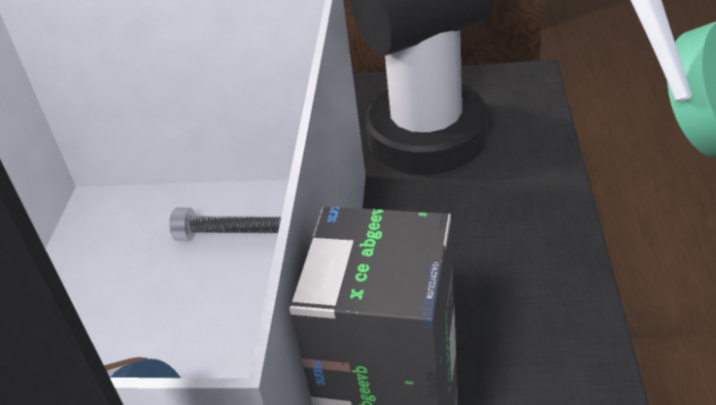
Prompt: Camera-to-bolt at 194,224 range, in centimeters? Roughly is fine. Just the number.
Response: 74

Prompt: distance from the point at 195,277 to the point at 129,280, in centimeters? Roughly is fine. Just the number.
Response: 6

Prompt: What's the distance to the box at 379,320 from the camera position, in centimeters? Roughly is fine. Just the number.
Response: 40

